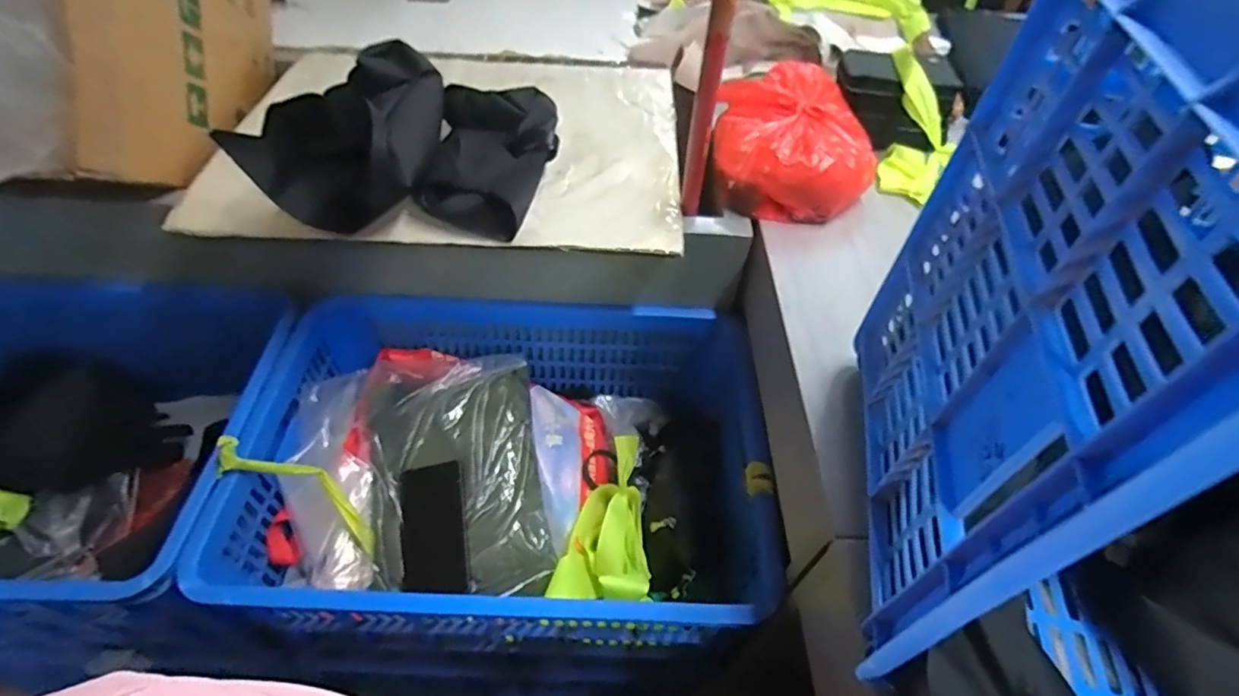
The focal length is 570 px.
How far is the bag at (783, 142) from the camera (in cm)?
75.8
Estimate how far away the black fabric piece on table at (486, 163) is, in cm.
73.4
